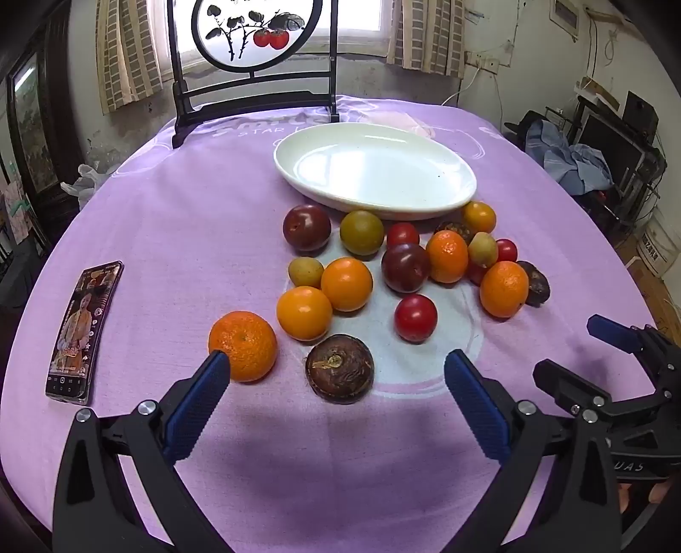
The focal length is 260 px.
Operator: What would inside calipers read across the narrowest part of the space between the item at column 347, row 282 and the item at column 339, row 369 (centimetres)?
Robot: 2 centimeters
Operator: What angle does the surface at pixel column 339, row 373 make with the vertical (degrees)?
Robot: 78°
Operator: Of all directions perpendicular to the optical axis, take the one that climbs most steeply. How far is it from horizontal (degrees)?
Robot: 39°
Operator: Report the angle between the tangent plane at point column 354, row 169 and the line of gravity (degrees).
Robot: 88°
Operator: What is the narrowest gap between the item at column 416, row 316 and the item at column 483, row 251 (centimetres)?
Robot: 5 centimeters
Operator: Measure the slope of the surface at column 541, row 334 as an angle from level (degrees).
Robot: 0°
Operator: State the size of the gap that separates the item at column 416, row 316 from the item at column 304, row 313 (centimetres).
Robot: 4 centimeters
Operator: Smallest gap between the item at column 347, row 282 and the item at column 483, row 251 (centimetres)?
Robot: 8 centimeters
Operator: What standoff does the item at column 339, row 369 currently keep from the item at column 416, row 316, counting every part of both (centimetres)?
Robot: 3 centimeters
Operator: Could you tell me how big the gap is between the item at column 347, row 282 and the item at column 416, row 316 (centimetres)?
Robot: 2 centimeters
